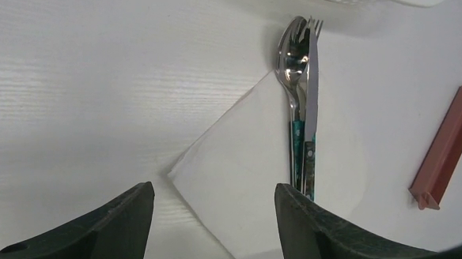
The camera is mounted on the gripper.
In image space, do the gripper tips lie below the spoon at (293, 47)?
yes
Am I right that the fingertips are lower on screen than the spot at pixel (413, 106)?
yes
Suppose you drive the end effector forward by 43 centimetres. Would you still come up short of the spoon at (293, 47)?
no
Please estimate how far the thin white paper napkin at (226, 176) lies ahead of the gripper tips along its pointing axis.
approximately 0.085 metres
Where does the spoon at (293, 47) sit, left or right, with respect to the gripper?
right
